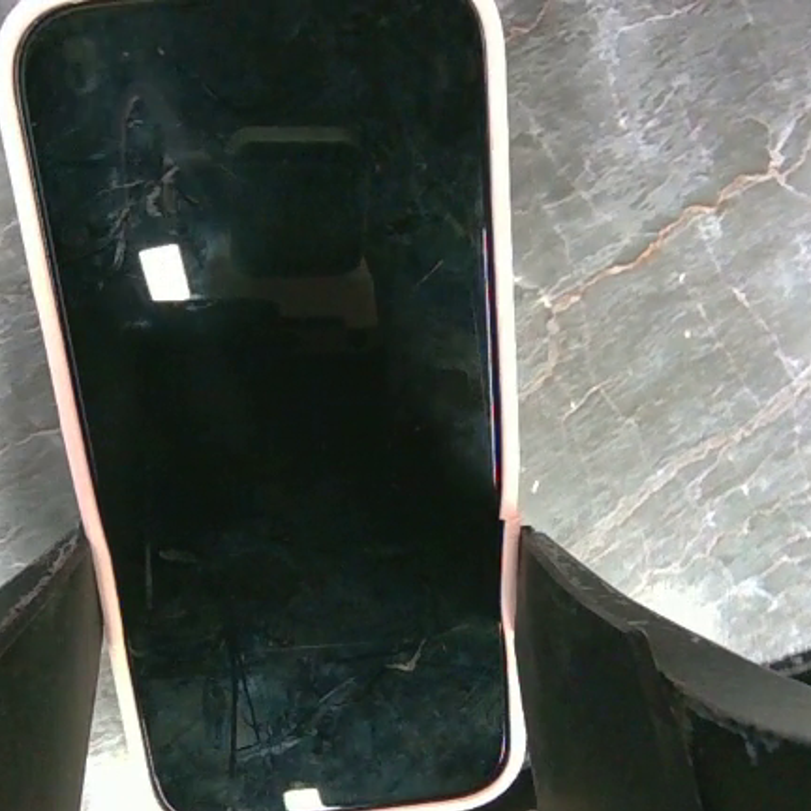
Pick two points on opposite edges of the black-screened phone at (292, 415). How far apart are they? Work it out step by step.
True size ≈ 7.6 cm
Endpoints: (62, 424), (518, 408)
Size in pixels = √((518 - 62)² + (424 - 408)²) = 456 px
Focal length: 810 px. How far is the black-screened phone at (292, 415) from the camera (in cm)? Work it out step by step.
Distance = focal length × true size / size in pixels = 810 × 7.6 / 456 = 13.5 cm
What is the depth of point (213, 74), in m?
0.12
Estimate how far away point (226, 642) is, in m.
0.14
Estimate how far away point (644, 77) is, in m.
0.15
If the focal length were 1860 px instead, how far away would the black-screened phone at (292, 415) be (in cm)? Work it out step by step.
Distance = focal length × true size / size in pixels = 1860 × 7.6 / 456 = 31.0 cm
